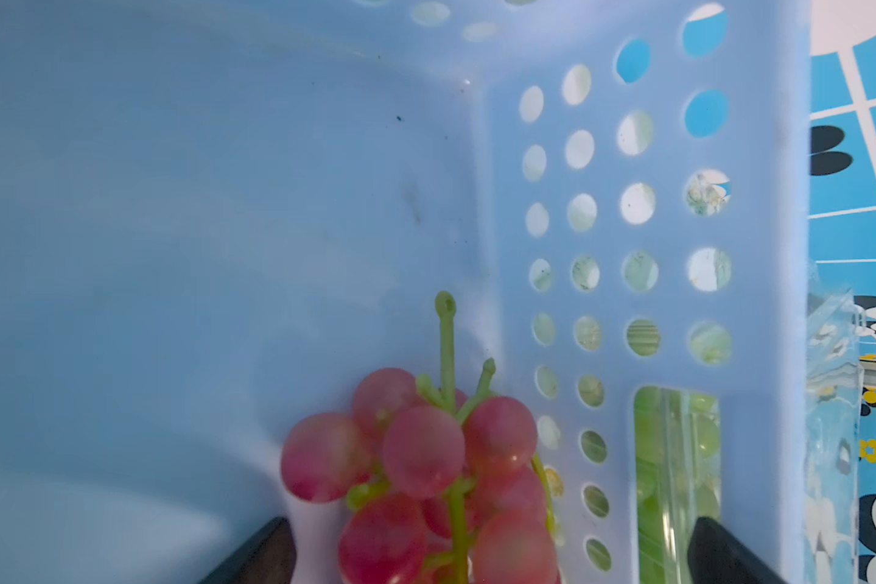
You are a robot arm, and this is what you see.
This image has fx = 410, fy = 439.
**What distance along the pointing axis separates the jaws from the pale blue perforated plastic basket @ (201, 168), in inches?**
1.0 inches

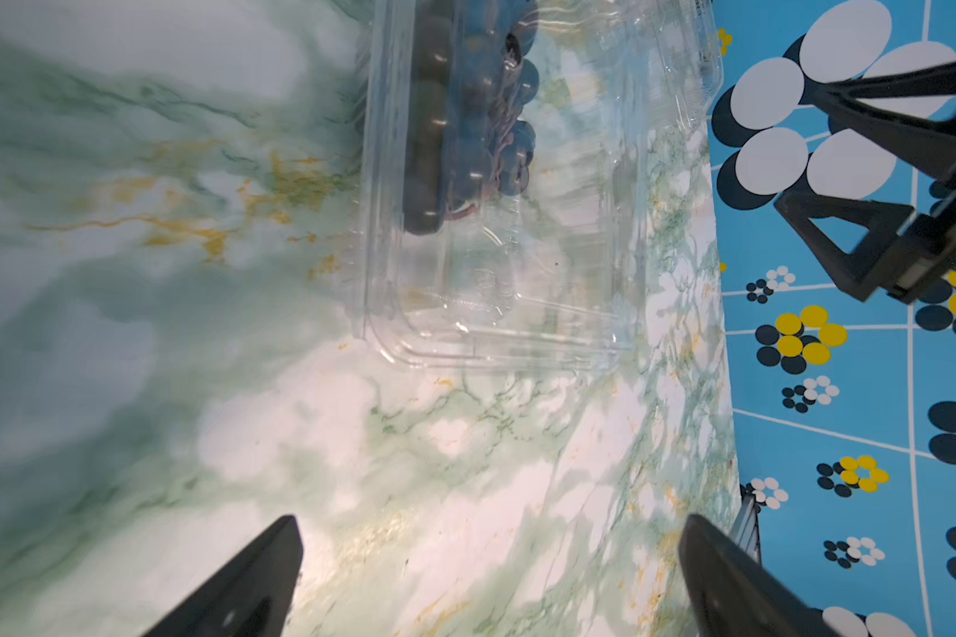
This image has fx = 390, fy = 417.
**What distance along the pointing axis separates the jaws from the container @ (470, 295), in inches?**
4.7 inches

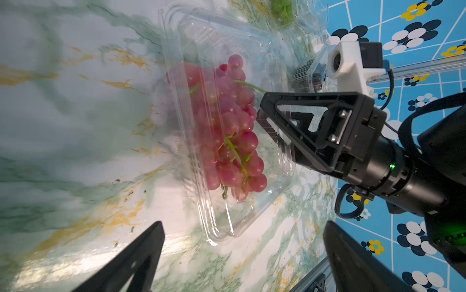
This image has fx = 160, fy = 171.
**What distance along the pointing axis separates the jaws from the container @ (204, 37), in inches?**
6.4 inches

